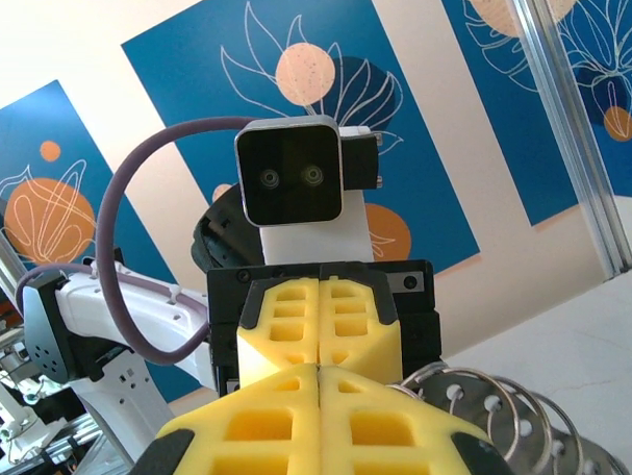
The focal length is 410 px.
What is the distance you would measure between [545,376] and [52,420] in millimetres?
1378

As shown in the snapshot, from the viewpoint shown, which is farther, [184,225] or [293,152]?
[184,225]

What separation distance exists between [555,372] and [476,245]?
262 millimetres

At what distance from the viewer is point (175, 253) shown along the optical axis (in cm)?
75.4

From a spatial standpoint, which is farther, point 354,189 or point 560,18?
point 560,18

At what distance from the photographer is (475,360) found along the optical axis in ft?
2.299

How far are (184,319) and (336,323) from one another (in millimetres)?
233

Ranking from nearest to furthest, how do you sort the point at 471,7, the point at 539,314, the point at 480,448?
the point at 480,448 → the point at 471,7 → the point at 539,314

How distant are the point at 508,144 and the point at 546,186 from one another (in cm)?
11.1

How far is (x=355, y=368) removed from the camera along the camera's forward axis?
107 millimetres

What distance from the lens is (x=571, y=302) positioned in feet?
2.376

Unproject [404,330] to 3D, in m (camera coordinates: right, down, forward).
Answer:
(0.038, 0.040, 0.177)

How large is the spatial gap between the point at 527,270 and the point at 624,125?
0.294m

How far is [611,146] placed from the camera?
0.681m

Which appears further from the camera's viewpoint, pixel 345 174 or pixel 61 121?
pixel 61 121

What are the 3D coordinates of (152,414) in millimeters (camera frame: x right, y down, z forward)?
(-191, 206, 474)

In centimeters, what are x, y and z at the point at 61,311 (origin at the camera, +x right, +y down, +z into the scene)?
(-23.7, 7.0, 37.9)

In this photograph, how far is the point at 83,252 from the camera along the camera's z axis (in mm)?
745

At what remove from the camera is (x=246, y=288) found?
6.93 inches

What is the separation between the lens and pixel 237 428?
0.230 feet

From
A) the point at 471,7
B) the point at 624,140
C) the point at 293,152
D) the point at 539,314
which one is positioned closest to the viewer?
the point at 293,152

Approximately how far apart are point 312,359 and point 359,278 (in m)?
0.051

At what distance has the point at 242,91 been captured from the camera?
0.706 m
